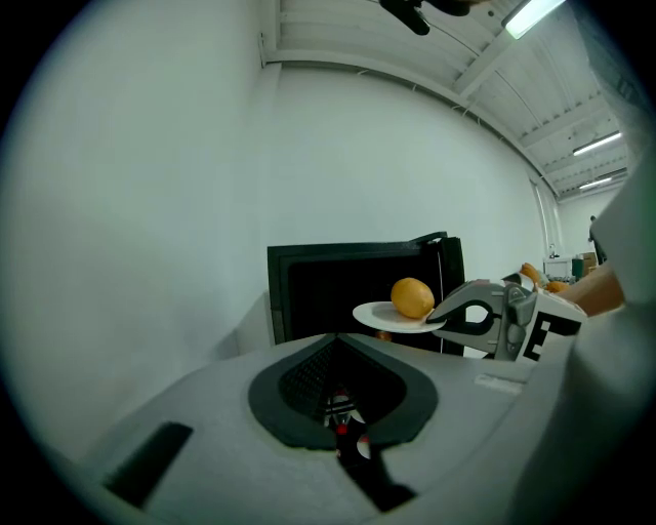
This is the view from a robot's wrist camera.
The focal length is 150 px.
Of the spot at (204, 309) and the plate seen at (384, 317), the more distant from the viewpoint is the spot at (204, 309).
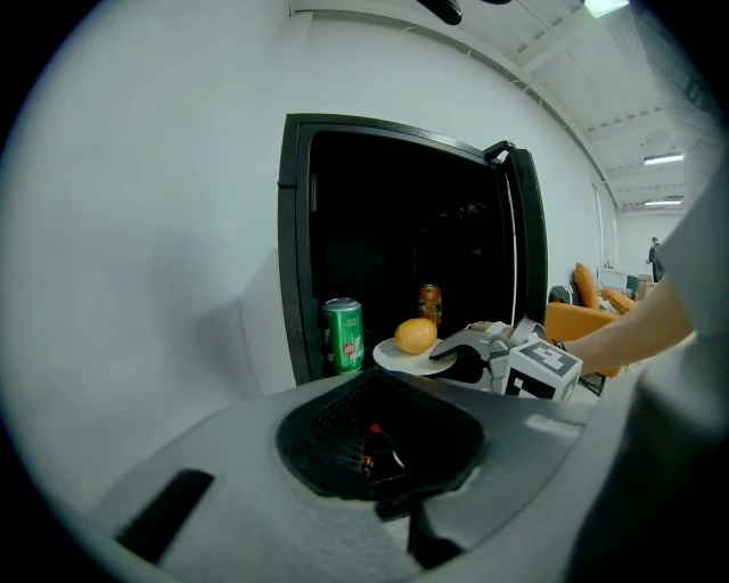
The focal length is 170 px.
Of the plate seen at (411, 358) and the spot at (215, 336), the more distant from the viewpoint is the spot at (215, 336).
